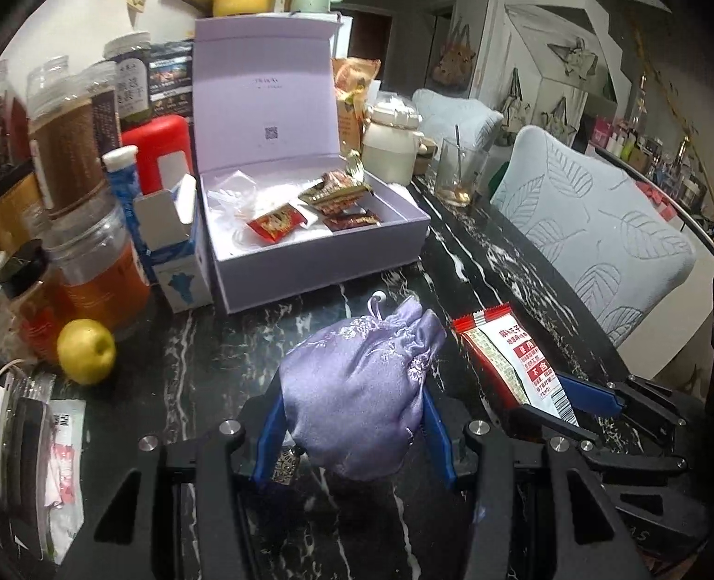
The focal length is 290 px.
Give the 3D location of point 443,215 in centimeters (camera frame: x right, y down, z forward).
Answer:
(14.2, -12.2, 44.0)

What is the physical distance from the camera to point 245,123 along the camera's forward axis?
0.335 metres

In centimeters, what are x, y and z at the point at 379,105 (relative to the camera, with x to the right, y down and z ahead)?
(3.9, -30.3, 39.6)

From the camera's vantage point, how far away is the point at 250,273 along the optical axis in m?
0.223

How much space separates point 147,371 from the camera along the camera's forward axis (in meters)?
0.179

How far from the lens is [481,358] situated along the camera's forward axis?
0.479ft

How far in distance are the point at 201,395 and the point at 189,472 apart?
14.0 cm

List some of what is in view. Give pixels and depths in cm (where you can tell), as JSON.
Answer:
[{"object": "small blue-white carton", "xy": [176, 244], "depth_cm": 18.8}, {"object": "yellow apple", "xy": [87, 351]}, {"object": "black marble table", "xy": [241, 356], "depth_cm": 20.9}, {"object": "lilac satin drawstring pouch", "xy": [357, 393], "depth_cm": 8.6}, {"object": "open lilac gift box", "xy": [316, 244], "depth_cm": 24.1}]

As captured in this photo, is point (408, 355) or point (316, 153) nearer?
point (408, 355)

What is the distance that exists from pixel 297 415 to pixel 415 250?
0.263m

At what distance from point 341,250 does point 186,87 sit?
0.335 m

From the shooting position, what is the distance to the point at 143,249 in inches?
8.52

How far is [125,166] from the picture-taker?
6.43 inches

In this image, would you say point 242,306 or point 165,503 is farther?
point 242,306

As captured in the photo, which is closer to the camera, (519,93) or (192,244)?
(192,244)

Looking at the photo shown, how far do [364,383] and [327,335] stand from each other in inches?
0.98

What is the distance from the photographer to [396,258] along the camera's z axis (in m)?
0.310

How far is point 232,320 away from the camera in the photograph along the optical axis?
233 millimetres
